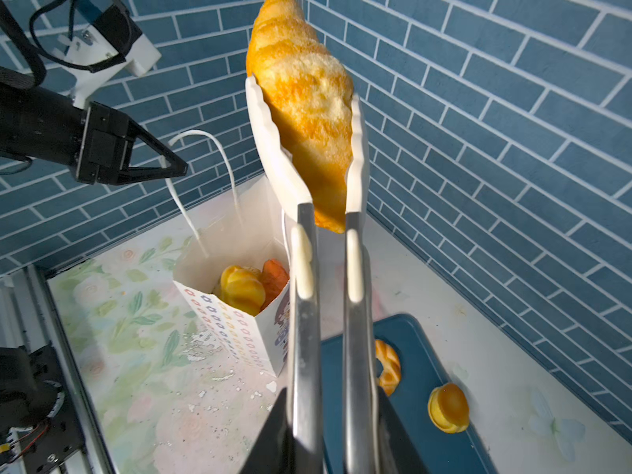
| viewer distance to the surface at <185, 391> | 0.50 m |
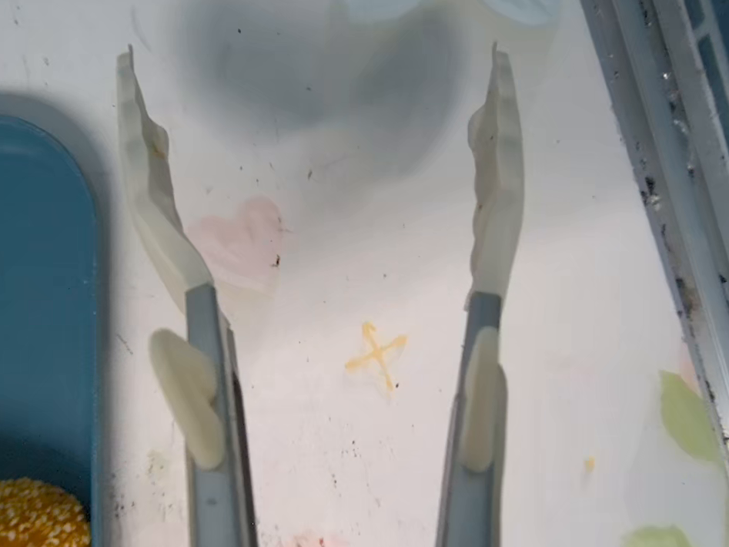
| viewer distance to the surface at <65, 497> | 0.17 m |
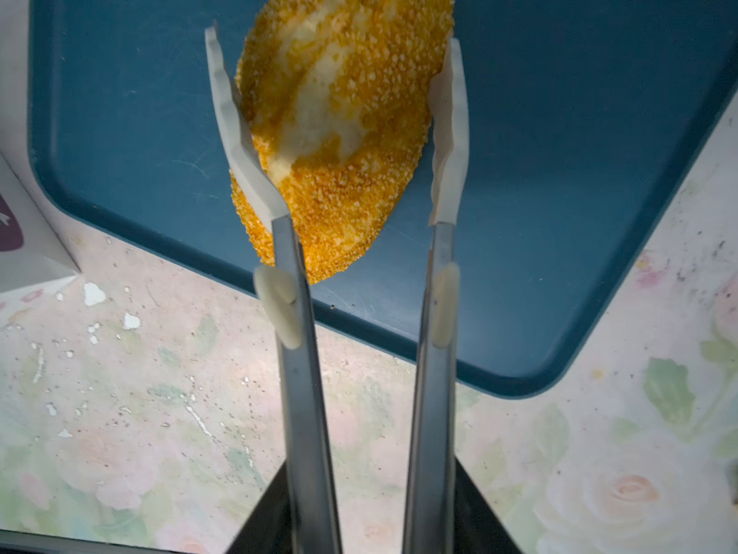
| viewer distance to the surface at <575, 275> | 0.19 m |
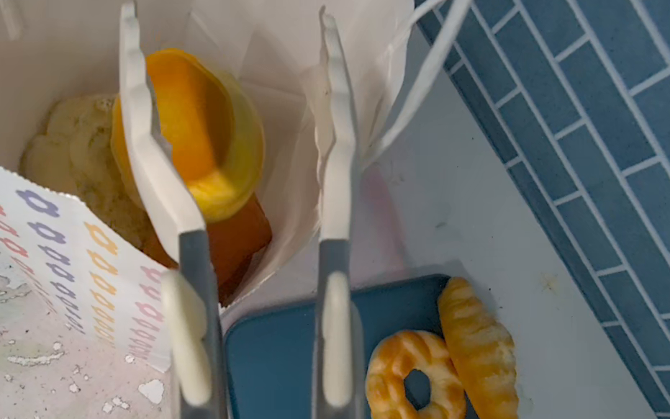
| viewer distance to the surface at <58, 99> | 0.24 m |
